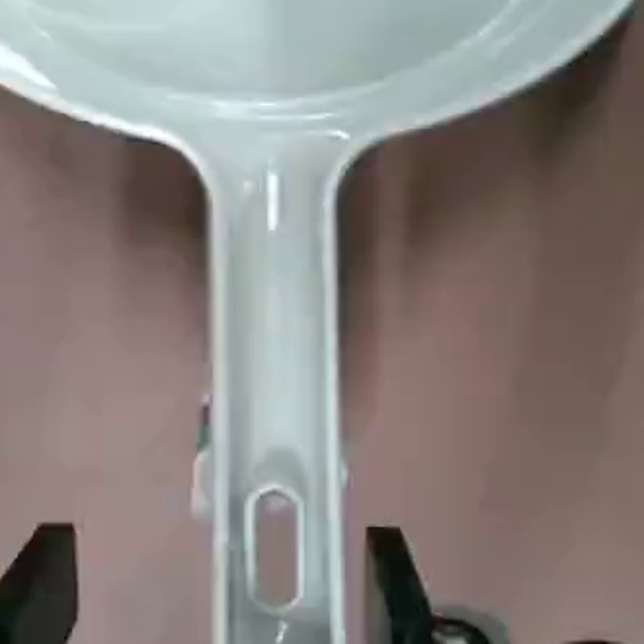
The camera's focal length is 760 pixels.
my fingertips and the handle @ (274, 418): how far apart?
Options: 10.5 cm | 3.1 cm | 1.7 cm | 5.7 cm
3.1 cm
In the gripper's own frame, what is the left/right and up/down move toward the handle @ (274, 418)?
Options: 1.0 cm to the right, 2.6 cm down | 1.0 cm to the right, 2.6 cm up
1.0 cm to the right, 2.6 cm up
